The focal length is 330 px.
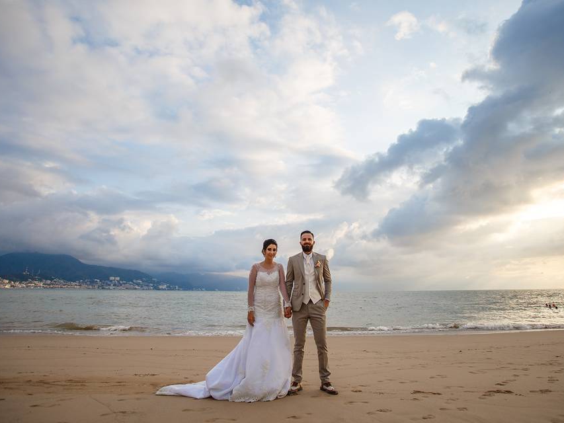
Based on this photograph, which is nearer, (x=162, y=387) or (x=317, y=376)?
(x=162, y=387)

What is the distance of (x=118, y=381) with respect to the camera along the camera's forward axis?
22.9ft

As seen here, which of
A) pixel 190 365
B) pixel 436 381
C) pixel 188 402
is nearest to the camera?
pixel 188 402

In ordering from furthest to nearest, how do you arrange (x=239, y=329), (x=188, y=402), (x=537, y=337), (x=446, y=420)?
1. (x=239, y=329)
2. (x=537, y=337)
3. (x=188, y=402)
4. (x=446, y=420)

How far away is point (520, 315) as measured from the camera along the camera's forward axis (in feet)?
107

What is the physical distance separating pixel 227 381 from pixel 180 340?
1085 cm

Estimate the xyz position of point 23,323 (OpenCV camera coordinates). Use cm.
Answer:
(-1719, 755, 2238)

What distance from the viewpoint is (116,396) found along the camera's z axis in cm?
549

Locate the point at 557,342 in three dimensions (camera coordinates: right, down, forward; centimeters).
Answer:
(1151, 551, 1365)

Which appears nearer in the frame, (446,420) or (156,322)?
(446,420)

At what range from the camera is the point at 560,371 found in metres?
7.76

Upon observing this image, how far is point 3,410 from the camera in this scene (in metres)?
4.72

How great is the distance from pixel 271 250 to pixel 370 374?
168 inches

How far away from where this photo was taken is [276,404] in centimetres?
511

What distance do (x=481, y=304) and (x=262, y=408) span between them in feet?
199

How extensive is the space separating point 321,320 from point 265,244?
1.69 metres

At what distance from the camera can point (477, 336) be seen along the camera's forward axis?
16.3m

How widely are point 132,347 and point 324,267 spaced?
982 cm

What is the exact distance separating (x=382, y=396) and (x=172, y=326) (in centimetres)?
2069

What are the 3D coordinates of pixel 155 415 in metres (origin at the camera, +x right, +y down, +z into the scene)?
(-1.74, 2.82, 4.59)

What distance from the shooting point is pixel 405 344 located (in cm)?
1372

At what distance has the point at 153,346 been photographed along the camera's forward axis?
1315 cm
